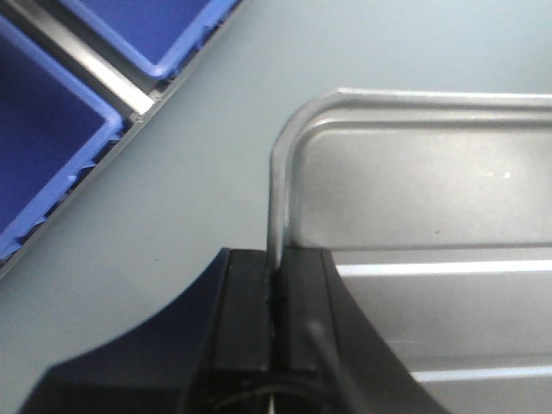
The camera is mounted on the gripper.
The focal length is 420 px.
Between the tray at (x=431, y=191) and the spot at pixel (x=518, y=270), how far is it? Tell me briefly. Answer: About 4.3 cm, straight-line.
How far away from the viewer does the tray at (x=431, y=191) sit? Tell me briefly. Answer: Depth: 13.8 cm.
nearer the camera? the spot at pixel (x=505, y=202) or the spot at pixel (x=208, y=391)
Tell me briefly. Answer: The spot at pixel (x=208, y=391), it seems.
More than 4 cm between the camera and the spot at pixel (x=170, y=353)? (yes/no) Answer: Yes
